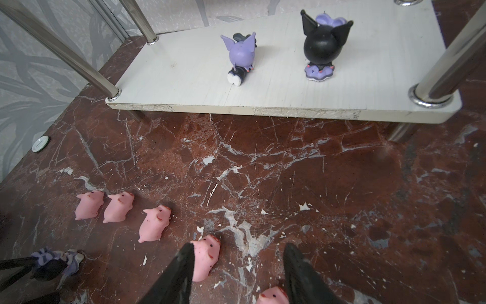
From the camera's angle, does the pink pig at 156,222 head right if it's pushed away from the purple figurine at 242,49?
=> No.
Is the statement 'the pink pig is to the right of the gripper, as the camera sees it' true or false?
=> False.
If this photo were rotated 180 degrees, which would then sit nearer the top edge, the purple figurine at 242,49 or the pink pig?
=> The pink pig.
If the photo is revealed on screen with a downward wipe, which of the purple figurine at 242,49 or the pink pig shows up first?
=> The purple figurine.
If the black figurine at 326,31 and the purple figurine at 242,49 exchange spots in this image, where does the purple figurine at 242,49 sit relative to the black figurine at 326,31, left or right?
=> Right.
